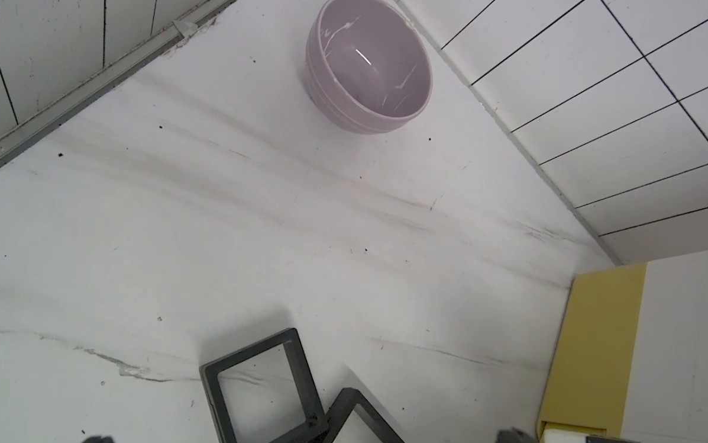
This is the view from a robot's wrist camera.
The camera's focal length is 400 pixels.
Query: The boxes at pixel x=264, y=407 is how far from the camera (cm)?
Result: 27.0 centimeters
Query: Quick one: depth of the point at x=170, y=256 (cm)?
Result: 25.9 centimeters
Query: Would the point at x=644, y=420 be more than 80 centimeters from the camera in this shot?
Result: no
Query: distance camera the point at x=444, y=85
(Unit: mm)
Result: 477 millimeters
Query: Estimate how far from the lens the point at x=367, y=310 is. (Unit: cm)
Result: 33.9 centimeters
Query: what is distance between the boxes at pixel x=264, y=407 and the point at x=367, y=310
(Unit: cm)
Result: 11.2 centimeters
